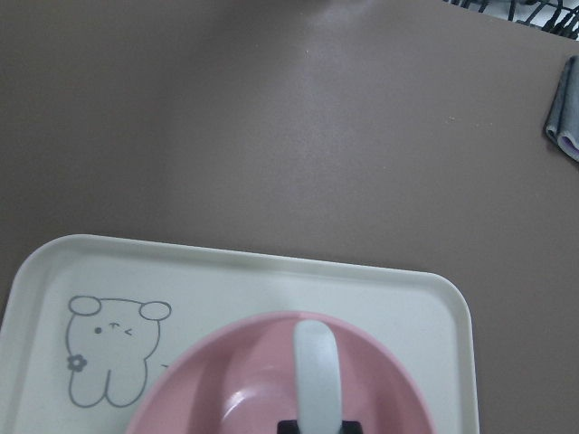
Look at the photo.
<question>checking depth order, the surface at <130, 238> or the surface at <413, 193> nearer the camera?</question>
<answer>the surface at <130, 238></answer>
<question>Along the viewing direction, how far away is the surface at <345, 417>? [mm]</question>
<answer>approximately 241 mm</answer>
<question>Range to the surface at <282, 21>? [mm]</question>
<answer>approximately 362 mm</answer>
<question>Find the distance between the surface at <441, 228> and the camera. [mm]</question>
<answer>approximately 349 mm</answer>
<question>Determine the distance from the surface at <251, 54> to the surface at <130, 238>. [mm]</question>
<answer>approximately 178 mm</answer>
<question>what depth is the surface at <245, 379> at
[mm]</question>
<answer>approximately 251 mm</answer>
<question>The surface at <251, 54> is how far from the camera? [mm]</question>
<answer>approximately 344 mm</answer>
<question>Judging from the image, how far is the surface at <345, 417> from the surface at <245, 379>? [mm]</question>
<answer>approximately 62 mm</answer>
